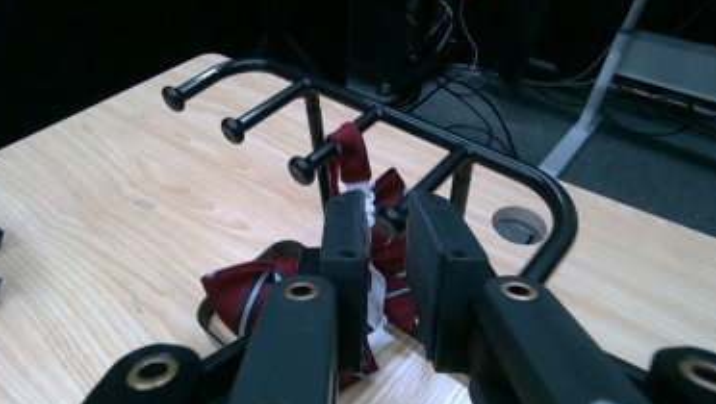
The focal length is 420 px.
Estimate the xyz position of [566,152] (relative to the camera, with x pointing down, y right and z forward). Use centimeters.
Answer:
(-16.5, 70.4, 142.1)

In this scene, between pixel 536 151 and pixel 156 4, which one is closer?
pixel 156 4

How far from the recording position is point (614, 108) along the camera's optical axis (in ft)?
5.458

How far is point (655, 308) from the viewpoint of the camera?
1.066 feet

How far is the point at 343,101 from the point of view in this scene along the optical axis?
19.9 cm

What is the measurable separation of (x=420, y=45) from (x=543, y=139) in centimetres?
63.2

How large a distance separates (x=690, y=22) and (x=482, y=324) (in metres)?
1.783

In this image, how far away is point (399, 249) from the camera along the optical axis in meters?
0.254

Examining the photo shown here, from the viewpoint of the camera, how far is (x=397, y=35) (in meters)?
1.528

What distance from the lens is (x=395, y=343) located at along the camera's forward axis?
0.297 m

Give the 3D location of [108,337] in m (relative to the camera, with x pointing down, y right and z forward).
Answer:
(0.105, -0.193, 0.317)

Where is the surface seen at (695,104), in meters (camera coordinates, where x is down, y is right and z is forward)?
(-0.372, 1.294, 1.620)

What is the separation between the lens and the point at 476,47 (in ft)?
5.891

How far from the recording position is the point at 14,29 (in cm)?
85.1

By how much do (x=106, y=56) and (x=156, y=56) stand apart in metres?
0.148

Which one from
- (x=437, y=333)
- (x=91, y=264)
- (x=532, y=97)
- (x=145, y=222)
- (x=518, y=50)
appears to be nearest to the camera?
(x=437, y=333)

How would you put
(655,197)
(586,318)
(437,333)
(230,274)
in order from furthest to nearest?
(655,197) → (586,318) → (230,274) → (437,333)

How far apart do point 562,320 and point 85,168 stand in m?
0.532

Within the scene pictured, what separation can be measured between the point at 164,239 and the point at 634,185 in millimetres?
1433

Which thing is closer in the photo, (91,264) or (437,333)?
(437,333)

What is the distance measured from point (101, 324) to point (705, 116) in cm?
204.0

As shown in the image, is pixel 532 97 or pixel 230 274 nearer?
pixel 230 274

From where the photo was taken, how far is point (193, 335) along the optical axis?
1.036 ft
